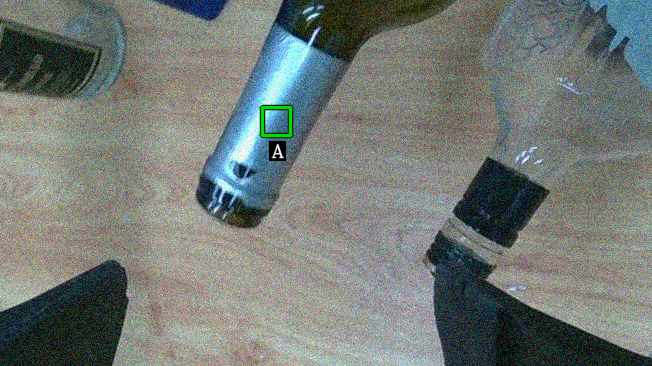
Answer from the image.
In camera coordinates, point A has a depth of 178 millimeters.
